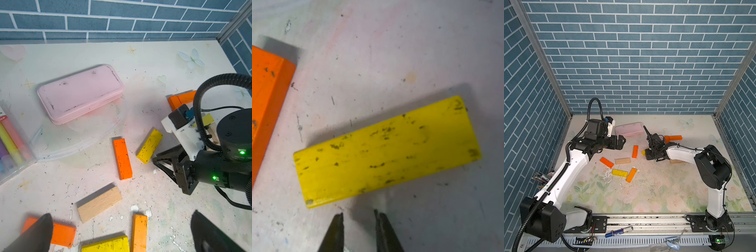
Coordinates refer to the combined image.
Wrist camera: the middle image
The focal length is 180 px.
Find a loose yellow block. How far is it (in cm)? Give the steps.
Location: (387, 150)
Edge pixels: (299, 183), (471, 126)
Apparent size = sqrt((471 - 299)^2 + (183 - 126)^2) = 181 px
Physical size ≈ 9.0 cm
Depth = focal length * physical size / apparent size = 180 * 9.0 / 181 = 9.0 cm
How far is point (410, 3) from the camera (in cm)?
10.4
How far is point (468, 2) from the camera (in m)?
0.099
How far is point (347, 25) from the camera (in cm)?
11.1
